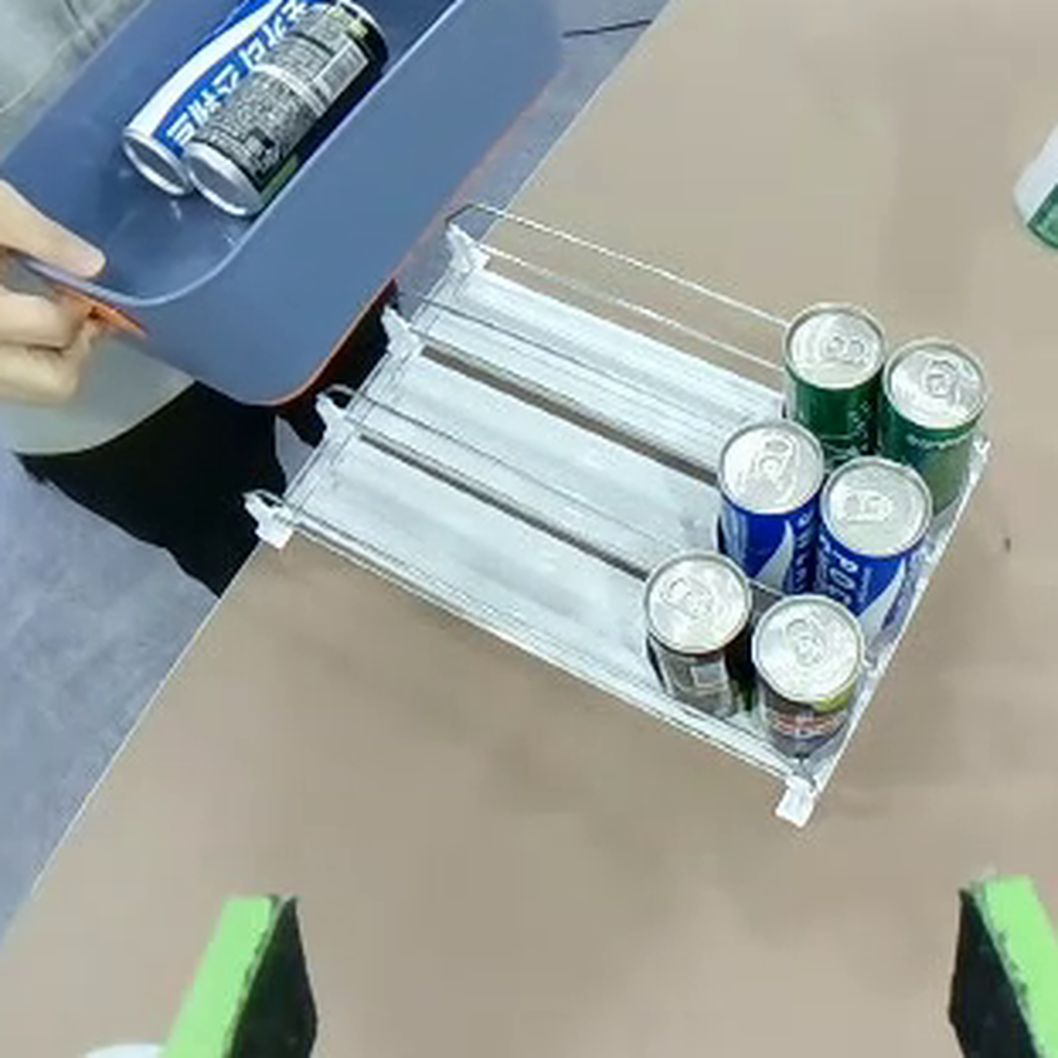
Tell me the width of the blue-and-white can at pixel column 770, row 460 in the real world.
Roughly 0.04 m.
Which is the more distant of the blue bin and the blue-and-white can at pixel column 770, row 460?
The blue-and-white can.
